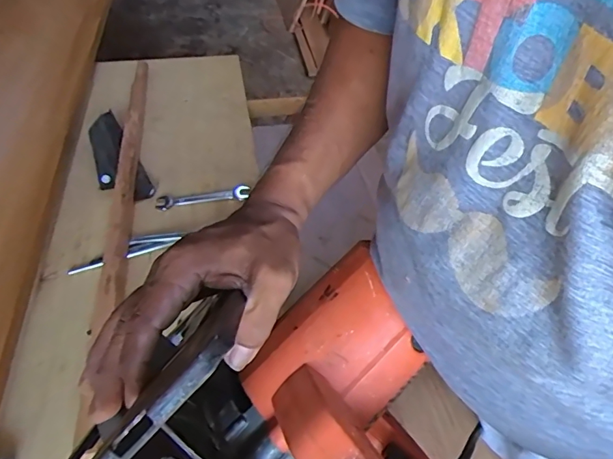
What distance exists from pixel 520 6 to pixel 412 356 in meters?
0.218

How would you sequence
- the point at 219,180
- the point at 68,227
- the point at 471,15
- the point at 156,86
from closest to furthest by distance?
the point at 471,15 → the point at 68,227 → the point at 219,180 → the point at 156,86

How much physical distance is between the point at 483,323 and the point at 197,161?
1.953ft

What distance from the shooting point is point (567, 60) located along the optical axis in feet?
0.529

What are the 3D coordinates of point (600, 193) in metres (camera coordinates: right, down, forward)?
(0.103, -0.013, 0.160)

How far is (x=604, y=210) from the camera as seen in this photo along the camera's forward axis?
162 mm

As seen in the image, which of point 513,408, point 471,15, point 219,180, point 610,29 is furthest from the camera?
point 219,180

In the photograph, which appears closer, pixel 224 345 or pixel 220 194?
pixel 224 345

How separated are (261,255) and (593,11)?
19.9cm

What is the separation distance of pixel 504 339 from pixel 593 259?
0.205ft

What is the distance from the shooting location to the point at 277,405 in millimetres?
302

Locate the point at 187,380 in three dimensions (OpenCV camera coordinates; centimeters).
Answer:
(-4.6, 5.9, 18.5)

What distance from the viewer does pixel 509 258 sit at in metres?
0.204

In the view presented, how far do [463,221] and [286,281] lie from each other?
0.110 m

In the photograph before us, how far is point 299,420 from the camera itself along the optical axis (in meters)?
0.278

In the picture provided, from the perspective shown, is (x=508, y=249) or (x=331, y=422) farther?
(x=331, y=422)

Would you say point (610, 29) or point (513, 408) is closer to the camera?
point (610, 29)

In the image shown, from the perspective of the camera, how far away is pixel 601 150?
15.3 cm

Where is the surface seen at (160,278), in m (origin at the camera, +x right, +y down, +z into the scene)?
(-0.084, 0.028, 0.273)

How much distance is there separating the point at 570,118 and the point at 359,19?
21.9 cm

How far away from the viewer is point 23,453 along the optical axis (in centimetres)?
43.4

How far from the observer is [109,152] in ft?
2.308

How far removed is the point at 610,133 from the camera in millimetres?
148
